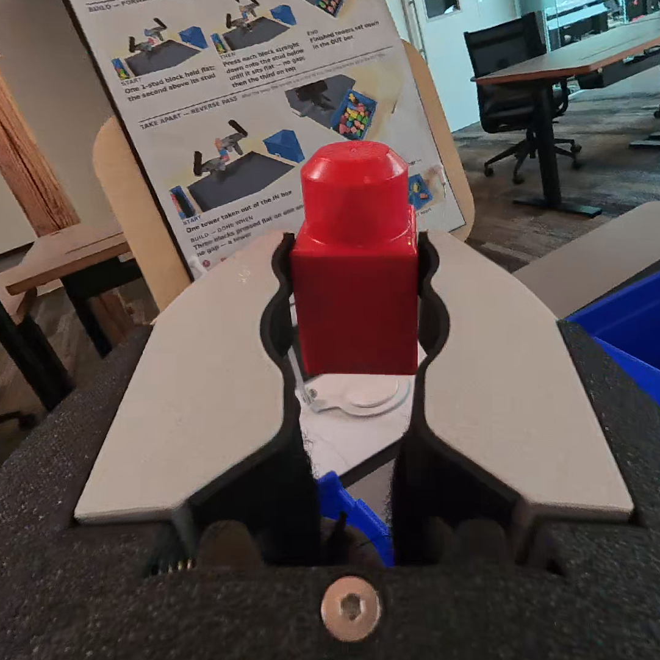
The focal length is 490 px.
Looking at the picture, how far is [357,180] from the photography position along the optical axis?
106 mm

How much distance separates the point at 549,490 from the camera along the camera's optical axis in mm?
66

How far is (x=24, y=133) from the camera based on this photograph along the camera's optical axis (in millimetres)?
2172

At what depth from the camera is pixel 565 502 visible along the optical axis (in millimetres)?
65

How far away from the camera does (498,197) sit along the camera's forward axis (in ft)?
9.965

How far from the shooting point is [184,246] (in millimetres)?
437

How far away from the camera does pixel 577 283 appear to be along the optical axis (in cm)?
65.9

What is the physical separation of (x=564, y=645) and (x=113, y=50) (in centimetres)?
48.5

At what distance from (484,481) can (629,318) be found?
0.456 meters

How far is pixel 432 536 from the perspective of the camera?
1.174 ft

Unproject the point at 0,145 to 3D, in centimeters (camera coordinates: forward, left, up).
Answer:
(215.2, 144.7, 83.4)

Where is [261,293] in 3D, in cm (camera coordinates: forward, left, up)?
(10.2, 1.4, 0.9)

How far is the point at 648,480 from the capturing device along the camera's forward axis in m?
0.067

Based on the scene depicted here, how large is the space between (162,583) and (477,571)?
0.034 meters

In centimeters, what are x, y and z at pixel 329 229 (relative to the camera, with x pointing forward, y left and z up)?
(11.4, 0.0, 2.5)
